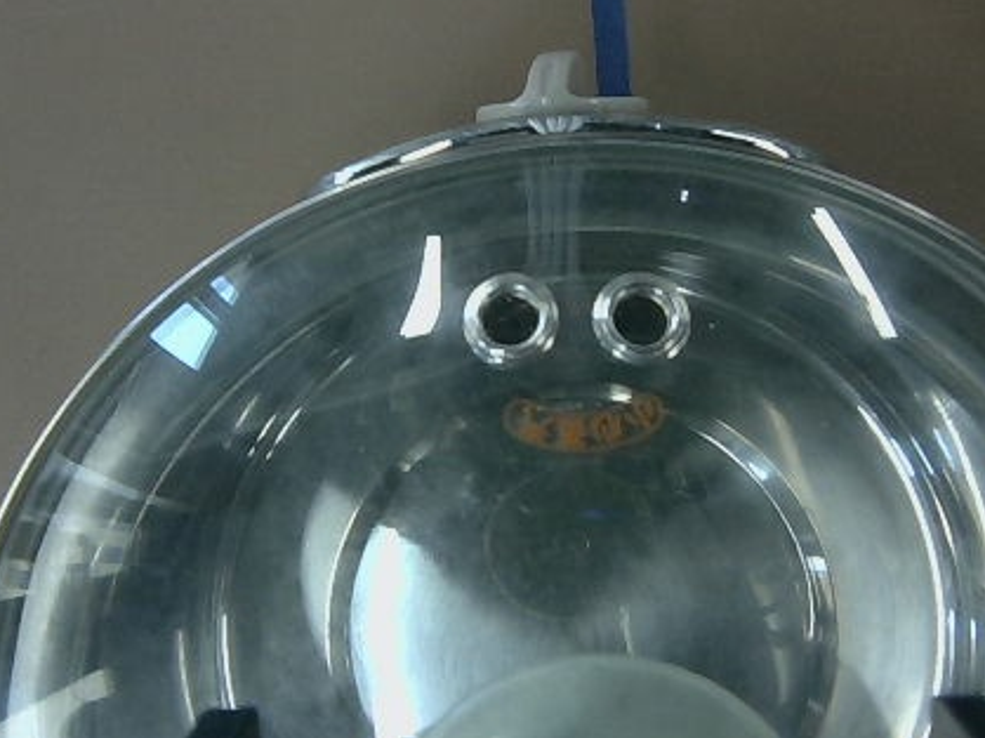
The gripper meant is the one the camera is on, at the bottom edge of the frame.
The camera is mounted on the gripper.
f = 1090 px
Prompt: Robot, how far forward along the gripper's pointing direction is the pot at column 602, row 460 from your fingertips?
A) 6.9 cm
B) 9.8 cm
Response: B) 9.8 cm

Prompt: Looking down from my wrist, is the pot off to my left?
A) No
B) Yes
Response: A) No

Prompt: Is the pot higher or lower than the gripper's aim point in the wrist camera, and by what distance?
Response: up: 1.7 cm

